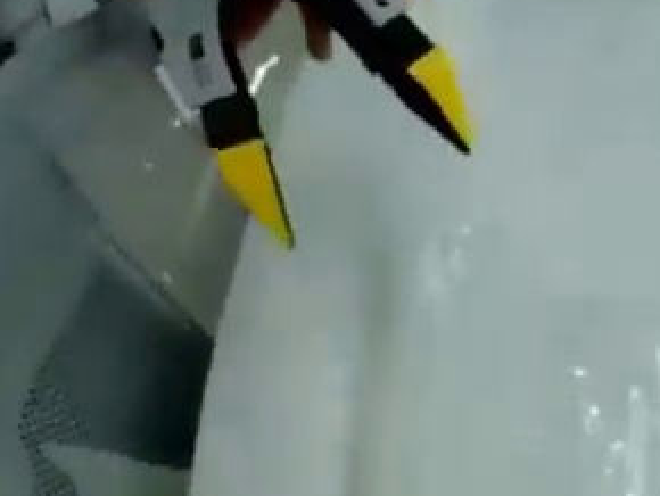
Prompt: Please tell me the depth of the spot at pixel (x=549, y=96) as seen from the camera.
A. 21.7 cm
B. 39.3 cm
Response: B.

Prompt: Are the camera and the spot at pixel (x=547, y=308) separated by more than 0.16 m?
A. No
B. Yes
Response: B.

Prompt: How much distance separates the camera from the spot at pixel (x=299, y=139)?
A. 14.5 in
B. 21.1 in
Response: A.

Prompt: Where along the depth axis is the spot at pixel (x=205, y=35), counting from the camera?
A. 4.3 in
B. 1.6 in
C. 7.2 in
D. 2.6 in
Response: C.

